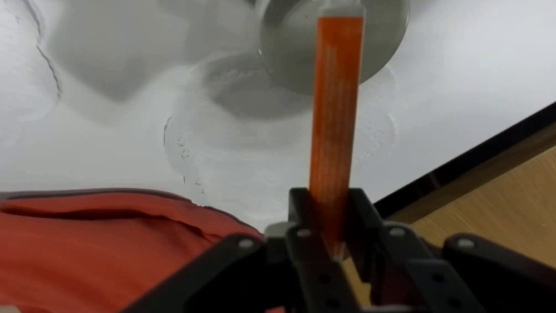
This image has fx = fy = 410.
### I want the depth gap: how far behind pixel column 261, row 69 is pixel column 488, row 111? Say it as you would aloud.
Nine centimetres.

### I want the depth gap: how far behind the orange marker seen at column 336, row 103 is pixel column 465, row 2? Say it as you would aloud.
Twenty-one centimetres.

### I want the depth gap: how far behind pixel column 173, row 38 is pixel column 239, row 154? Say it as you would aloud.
Ten centimetres.

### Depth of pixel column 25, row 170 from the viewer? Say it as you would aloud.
Forty-one centimetres.

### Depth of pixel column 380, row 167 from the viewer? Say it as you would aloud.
Forty-nine centimetres.

